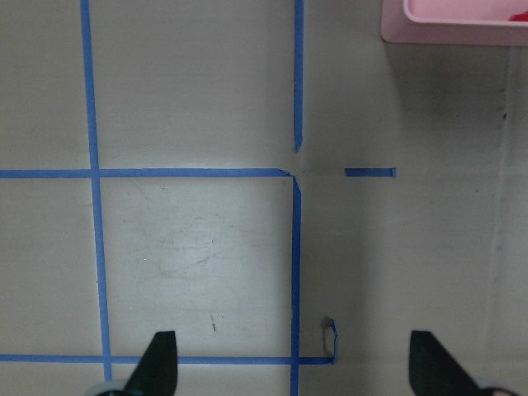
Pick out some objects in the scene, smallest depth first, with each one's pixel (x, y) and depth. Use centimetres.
1. pink plastic bin: [479, 22]; 32.6 cm
2. blue tape: [86, 22]; 43.1 cm
3. blue tape: [297, 104]; 44.1 cm
4. blue tape: [350, 172]; 45.2 cm
5. blue tape: [75, 173]; 45.6 cm
6. blue tape: [297, 197]; 45.7 cm

